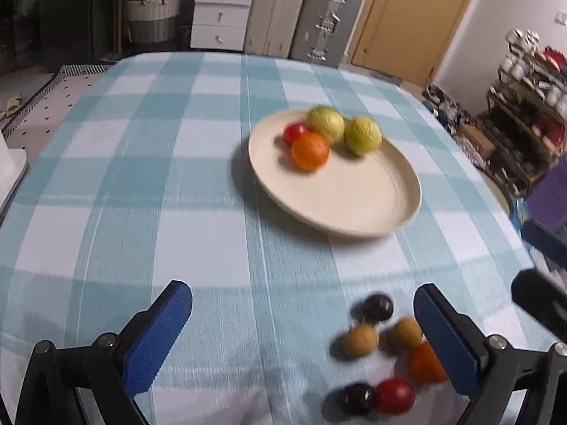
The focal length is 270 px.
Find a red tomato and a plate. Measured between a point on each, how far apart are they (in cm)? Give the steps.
Red tomato: pixel (296, 129), depth ≈ 29.1 cm
Plate: pixel (369, 195), depth ≈ 29.1 cm
Difference in the image plane ≈ 11.0 cm
Depth difference = 29.1 - 29.1 = 0.0 cm
Distance = sqrt(difference in the image plane^2 + depth difference^2) = sqrt(11.0^2 + 0.0^2) = 11.0 cm
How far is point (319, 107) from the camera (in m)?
0.306
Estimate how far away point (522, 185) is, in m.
1.237
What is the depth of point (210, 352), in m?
0.154
